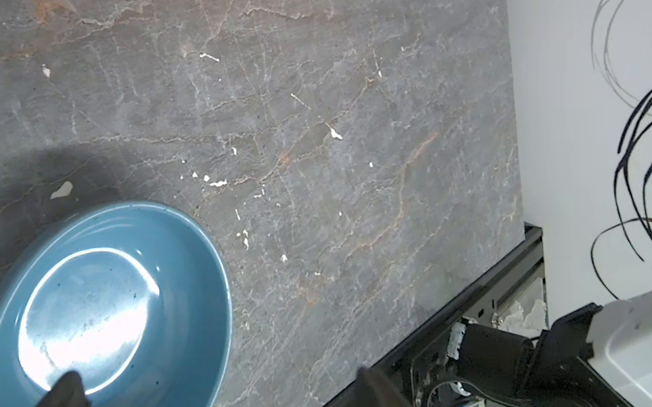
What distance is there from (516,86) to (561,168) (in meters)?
0.122

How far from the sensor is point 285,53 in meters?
0.318

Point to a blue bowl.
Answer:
(127, 314)

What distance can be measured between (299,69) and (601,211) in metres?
0.548

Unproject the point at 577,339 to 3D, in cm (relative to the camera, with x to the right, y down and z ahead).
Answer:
(19.0, 9.5, 43.4)

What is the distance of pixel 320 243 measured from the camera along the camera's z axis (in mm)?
361

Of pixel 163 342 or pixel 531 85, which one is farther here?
pixel 531 85

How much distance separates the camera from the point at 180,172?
25.4 centimetres

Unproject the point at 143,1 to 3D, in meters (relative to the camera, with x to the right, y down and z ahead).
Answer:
(-0.100, -0.104, 0.224)

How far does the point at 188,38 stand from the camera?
0.821 ft

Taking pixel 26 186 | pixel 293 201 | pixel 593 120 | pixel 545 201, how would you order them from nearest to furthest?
pixel 26 186 → pixel 293 201 → pixel 593 120 → pixel 545 201

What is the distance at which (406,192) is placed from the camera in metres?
0.463

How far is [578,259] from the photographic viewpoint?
29.60 inches

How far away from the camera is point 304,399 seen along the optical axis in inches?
14.02

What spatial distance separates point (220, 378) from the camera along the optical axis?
0.235 meters

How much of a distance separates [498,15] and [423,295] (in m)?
0.367

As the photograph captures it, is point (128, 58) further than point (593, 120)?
No

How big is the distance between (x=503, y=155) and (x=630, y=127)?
159mm
